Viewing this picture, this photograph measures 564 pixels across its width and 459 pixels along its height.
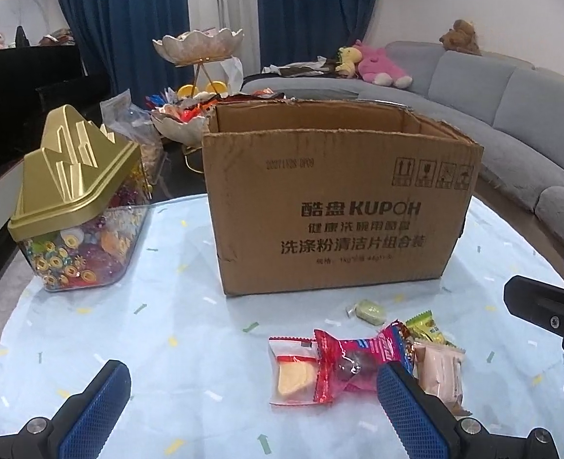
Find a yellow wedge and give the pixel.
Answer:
(292, 377)

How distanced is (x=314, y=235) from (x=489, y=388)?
200 mm

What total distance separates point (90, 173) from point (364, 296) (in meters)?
0.30

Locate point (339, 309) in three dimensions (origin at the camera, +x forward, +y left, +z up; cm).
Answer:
(25.8, -5.2, -7.0)

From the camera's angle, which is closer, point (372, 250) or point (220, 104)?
point (372, 250)

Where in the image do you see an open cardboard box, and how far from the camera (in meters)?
[339, 200], 0.224 meters

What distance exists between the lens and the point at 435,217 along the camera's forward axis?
0.24m

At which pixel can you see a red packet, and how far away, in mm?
(347, 361), 188 mm

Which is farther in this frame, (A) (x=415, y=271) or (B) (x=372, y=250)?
(A) (x=415, y=271)

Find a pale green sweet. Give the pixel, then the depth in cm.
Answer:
(369, 311), 24.6 cm

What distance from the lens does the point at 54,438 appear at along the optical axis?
0.147 ft

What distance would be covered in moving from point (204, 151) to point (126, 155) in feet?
0.69

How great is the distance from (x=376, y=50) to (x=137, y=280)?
2858 mm

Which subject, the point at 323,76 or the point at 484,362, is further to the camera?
the point at 323,76

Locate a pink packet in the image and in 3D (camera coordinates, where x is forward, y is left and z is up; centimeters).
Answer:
(442, 370), at (17.4, -11.8, -9.4)

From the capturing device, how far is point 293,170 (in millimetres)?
206

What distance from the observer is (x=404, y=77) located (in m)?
1.99

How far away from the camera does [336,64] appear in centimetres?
217.0

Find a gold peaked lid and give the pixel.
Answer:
[77,209]

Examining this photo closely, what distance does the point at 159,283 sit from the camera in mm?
285

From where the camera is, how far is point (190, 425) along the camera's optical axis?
0.16 meters

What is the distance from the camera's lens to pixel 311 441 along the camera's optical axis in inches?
6.21

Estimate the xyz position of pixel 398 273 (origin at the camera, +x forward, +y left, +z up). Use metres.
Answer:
(0.277, -0.115, -0.039)
